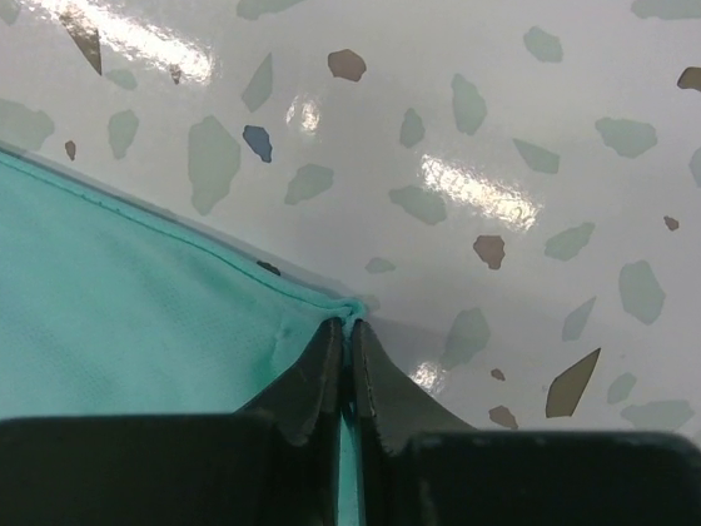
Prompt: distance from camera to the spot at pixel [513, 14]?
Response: 0.129 m or so.

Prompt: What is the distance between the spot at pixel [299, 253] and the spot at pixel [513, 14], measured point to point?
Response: 0.086 m

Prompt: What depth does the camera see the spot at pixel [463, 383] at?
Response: Maybe 0.155 m.

